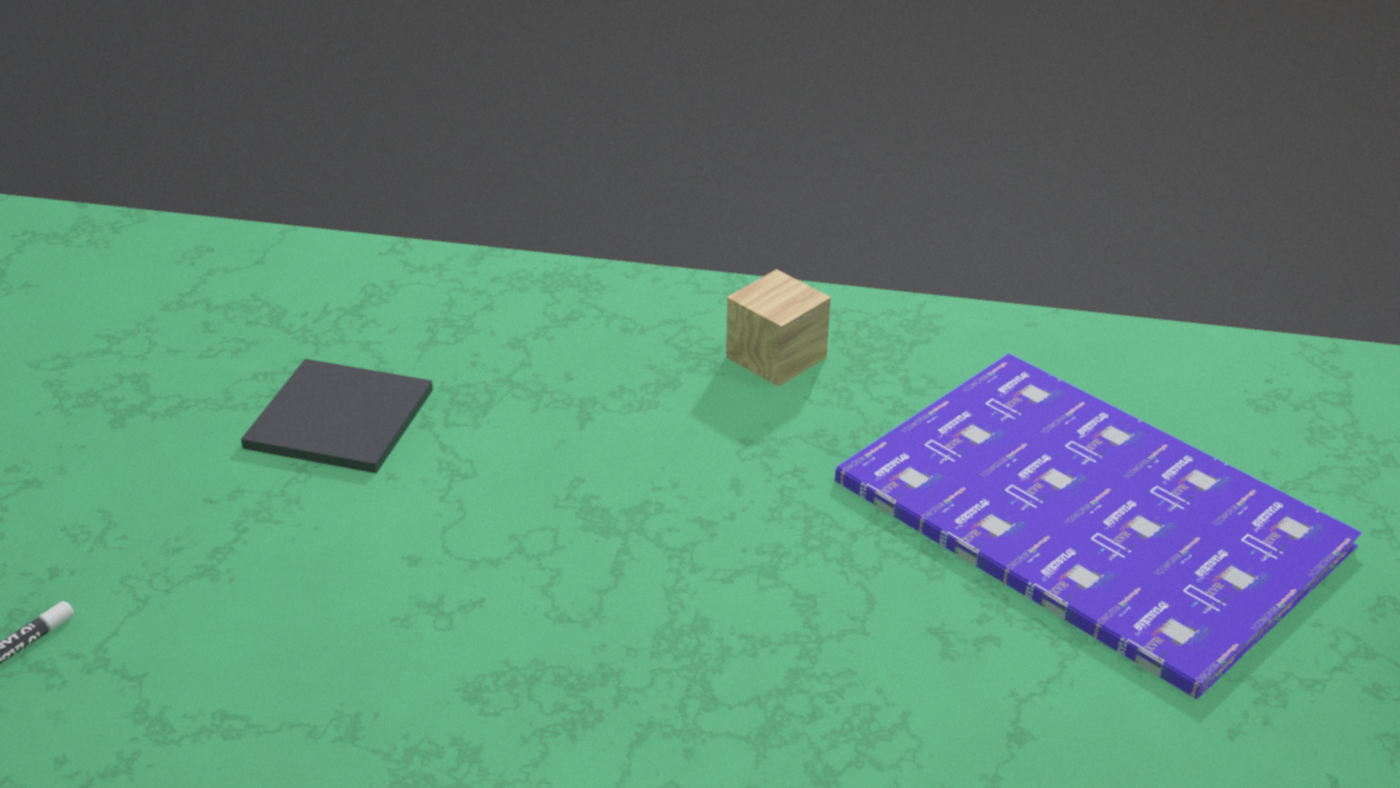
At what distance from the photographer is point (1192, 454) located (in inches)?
34.50

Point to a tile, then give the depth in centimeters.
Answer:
(338,415), 90.1 centimeters

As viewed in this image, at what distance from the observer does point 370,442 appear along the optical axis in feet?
2.90

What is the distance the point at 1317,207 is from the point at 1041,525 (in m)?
1.75

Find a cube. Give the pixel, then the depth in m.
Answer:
(777,327), 0.915 m

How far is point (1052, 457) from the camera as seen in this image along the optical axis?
0.87 meters

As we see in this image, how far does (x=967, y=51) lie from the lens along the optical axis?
9.204 ft

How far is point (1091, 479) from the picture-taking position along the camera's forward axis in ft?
2.82

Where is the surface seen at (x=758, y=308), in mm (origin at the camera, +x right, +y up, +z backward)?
(32, 46, -926)

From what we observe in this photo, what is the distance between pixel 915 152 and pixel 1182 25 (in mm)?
681

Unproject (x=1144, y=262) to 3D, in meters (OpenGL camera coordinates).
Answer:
(0.594, 0.176, -2.278)

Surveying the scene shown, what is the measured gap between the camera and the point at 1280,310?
2.19 metres

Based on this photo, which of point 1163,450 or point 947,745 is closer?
point 947,745

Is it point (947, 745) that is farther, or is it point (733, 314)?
point (733, 314)

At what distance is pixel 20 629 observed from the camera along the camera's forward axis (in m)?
0.77

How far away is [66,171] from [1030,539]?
78.34 inches

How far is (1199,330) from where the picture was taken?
0.98 meters

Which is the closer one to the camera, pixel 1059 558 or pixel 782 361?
pixel 1059 558

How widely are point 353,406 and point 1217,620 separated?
451 millimetres
